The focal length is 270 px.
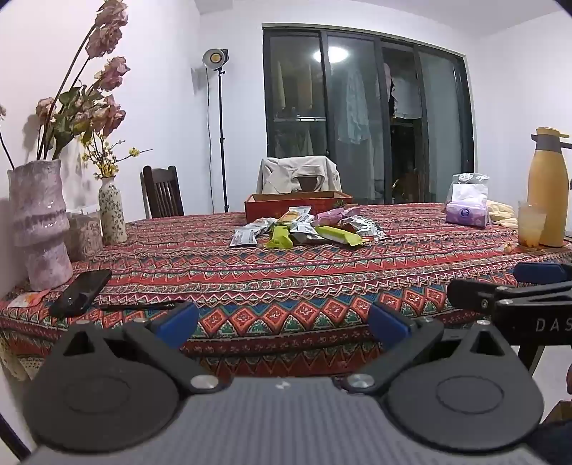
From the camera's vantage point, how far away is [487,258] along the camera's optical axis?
1.363 feet

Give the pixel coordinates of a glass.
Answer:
(532, 227)

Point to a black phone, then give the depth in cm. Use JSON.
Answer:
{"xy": [80, 292], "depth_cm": 33.7}

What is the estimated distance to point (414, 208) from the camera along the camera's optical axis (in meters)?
0.95

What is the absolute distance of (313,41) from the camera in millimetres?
2081

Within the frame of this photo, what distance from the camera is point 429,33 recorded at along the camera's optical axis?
1.96 meters

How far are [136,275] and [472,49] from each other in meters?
3.79

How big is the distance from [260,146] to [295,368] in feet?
6.96

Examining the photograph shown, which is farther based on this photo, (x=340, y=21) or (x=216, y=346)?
(x=340, y=21)

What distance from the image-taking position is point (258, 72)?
2.02 m

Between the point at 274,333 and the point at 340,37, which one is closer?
the point at 274,333

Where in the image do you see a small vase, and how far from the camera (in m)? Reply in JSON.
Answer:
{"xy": [113, 211], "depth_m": 0.628}

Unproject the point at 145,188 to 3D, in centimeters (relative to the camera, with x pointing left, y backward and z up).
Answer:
(61.8, -107.0, 22.4)

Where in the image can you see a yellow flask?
[549, 186]

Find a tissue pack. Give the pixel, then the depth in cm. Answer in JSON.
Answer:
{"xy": [468, 209], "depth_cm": 65.9}

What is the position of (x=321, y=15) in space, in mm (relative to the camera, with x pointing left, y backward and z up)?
(-362, -1906, 2163)

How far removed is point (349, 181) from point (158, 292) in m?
2.35

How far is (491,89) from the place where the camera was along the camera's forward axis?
2066 mm

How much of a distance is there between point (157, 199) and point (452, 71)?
3.25 meters

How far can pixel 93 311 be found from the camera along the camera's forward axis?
0.30 m

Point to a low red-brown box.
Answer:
(299, 204)

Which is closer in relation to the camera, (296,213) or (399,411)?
(399,411)

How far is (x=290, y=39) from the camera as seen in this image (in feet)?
6.78
